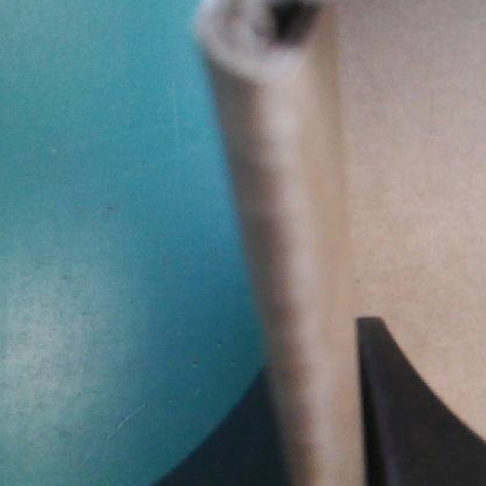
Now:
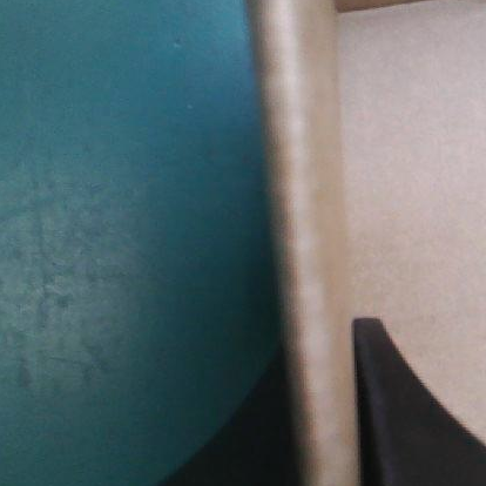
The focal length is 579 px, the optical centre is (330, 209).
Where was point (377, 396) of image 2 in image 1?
on the gripper
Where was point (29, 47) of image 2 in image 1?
[173, 85]
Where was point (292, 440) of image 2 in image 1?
on the gripper
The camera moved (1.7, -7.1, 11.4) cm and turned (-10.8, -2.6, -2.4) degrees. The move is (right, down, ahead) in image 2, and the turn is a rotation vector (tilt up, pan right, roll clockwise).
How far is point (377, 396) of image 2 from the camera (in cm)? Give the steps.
Match in image 1: it moves with the camera, so can't triangulate
Estimated depth ≈ 8.5 cm
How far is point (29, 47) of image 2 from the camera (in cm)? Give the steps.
Match in image 1: (173, 85)
Lens distortion: small
Corrected for the turn = (173, 85) rotated by (10.8, 2.6, 2.4) degrees = (200, -40)
Parallax in x = 200 − 29 = 171 px
Pixels from centre = 200 − 330 = -130 px
Depth = (focal length × move right − pixels from centre × move ahead) ÷ parallax = (579 × 1.7 − (-130) × 11.4) ÷ 171 = (984.3 − (-1482)) ÷ 171 = 2466.3 ÷ 171 = 14.4 cm
